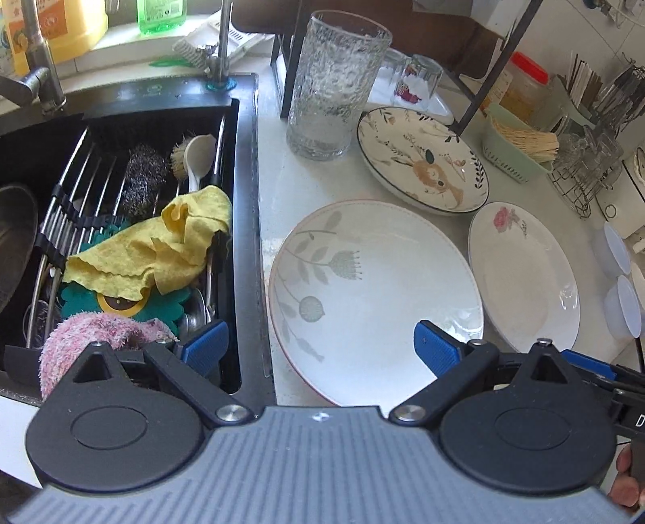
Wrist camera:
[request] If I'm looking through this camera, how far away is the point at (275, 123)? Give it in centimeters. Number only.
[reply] 35.2
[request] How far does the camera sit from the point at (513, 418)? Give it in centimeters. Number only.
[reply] 5.0
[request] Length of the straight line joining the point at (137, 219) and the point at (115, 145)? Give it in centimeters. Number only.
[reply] 14.3
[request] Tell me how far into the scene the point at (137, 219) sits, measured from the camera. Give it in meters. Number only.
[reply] 0.324
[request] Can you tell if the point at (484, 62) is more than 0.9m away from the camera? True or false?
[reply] false
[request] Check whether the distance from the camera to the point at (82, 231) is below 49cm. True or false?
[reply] true
